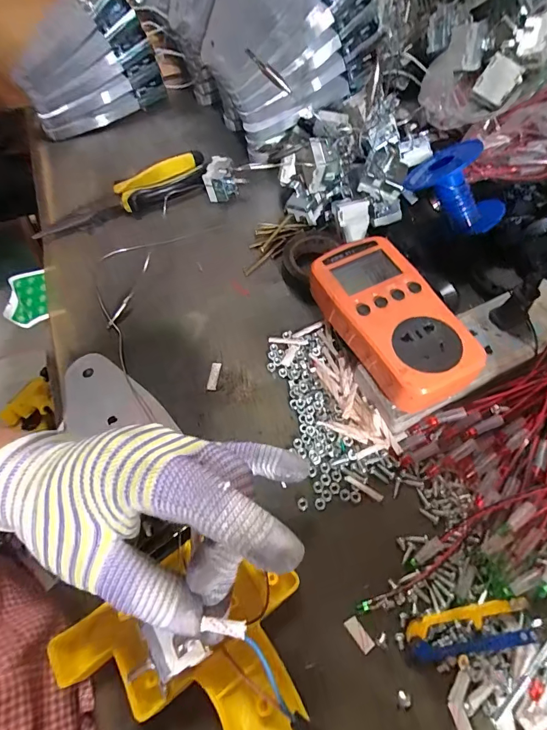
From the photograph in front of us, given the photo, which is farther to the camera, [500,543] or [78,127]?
[78,127]

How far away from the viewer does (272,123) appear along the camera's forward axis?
0.415m

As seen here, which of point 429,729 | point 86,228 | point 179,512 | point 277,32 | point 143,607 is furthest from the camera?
point 86,228

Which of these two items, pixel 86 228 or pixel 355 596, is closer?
pixel 355 596

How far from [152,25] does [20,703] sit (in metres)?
0.616

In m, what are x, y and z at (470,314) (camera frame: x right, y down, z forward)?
(0.150, -0.039, 0.292)

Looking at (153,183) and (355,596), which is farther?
(153,183)

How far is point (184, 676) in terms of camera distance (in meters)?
0.208

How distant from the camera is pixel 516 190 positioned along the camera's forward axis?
345mm

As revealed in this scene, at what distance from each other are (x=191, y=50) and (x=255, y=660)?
0.584m

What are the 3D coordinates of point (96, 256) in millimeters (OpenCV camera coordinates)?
(-170, -105, 371)

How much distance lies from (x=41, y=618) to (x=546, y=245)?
18.01 inches

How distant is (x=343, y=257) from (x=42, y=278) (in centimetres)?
28.6

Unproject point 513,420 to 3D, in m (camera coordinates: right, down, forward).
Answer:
(0.159, 0.036, 0.258)

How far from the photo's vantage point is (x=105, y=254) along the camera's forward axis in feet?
1.246

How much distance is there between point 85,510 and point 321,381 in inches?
6.95

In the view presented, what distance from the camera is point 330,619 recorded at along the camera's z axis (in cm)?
23.5

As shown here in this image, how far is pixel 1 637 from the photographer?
0.222 meters

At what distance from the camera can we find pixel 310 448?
279 mm

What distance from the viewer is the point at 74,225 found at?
39.4 cm

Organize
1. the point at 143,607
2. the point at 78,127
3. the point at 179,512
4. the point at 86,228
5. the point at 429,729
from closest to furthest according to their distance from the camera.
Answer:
the point at 179,512, the point at 143,607, the point at 429,729, the point at 86,228, the point at 78,127

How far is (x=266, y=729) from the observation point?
20.1cm

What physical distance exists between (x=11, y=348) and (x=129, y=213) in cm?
102.1
